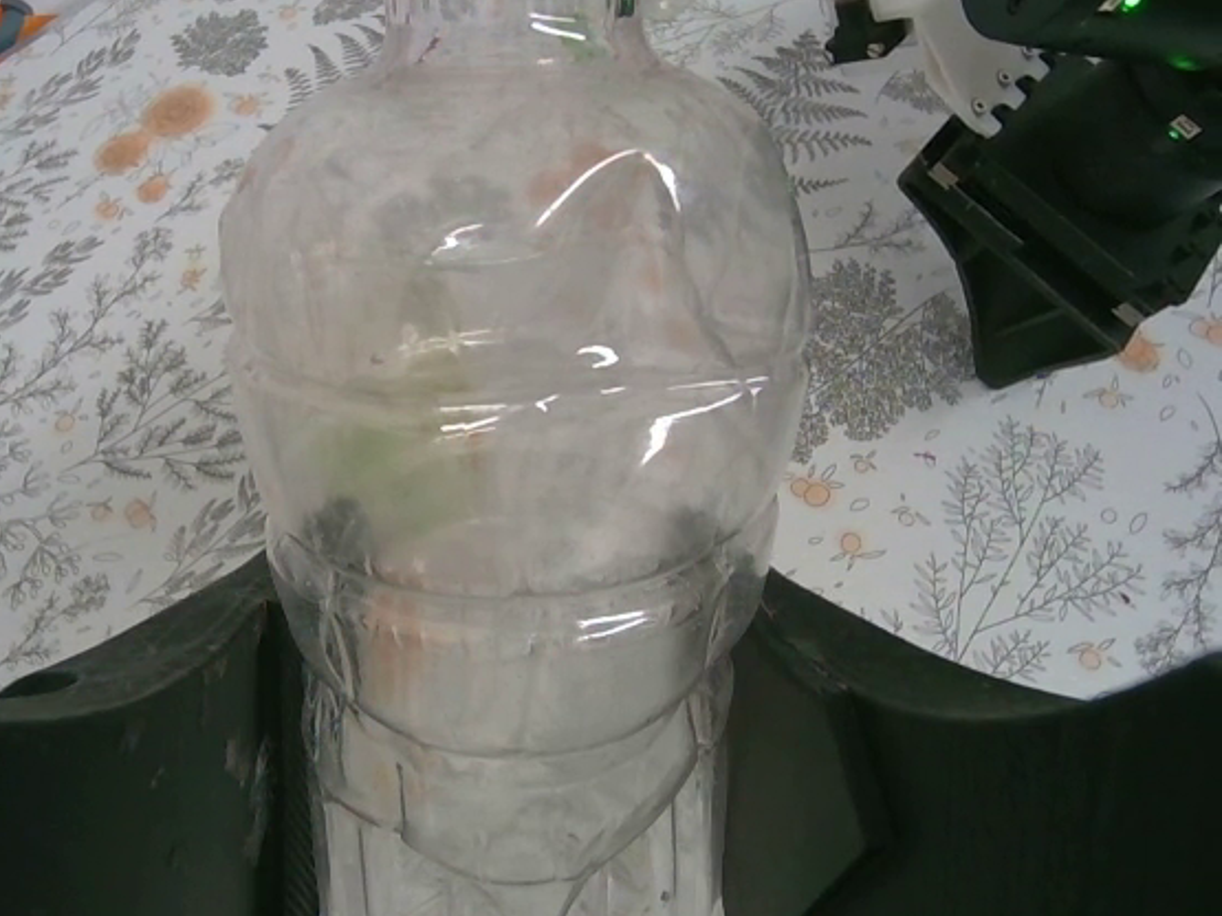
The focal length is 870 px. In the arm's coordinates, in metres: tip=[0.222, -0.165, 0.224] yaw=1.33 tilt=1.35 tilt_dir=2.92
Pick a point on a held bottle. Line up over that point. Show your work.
Held bottle: pixel (509, 437)
Where the gripper would land: (516, 524)
Gap right in the picture ≈ 0.007 m
Gap up in the picture ≈ -0.019 m (measured parallel to the ground, though from here the point appears above the landing spot)
Picture right, in the arm's axes = (cos(yaw), sin(yaw)) = (cos(1.33), sin(1.33)) = (0.238, 0.971)
Picture up, in the arm's axes = (-sin(yaw), cos(yaw)) = (-0.971, 0.238)
Move = gap right · picture right + gap up · picture up = 0.007 · (0.238, 0.971) + (-0.019) · (-0.971, 0.238) = (0.020, 0.002) m
Goal = tip + move = (0.222, -0.165) + (0.020, 0.002) = (0.242, -0.163) m
Length of the move = √(0.020² + 0.002²) = 0.02010 m
Lined up already (within 0.02 m)? 0.02010 ≥ 0.02, so no
